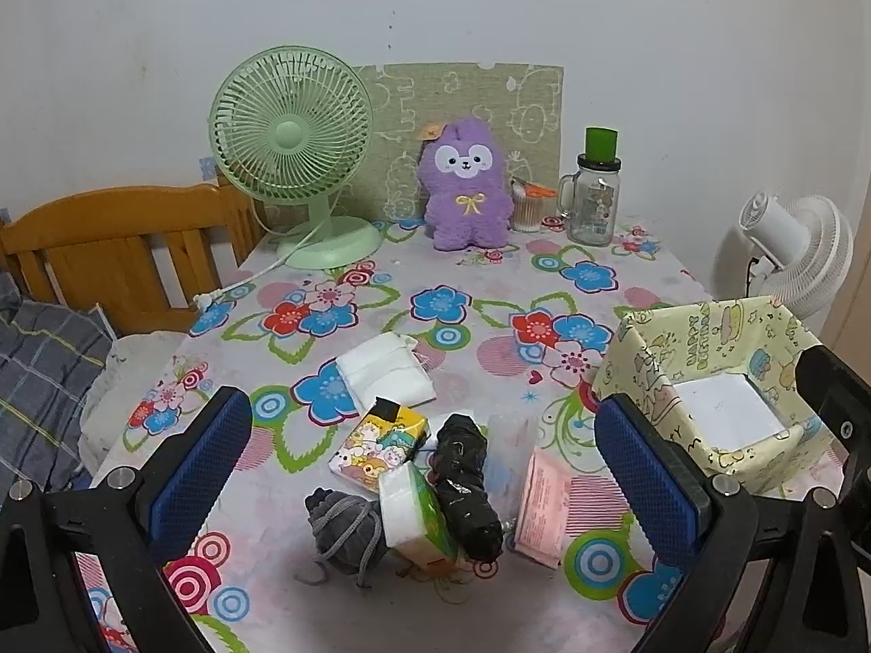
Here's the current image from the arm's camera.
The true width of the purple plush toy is 12.2 centimetres.
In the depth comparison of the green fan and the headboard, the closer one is the green fan.
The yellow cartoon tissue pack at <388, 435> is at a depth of 29.6 centimetres.
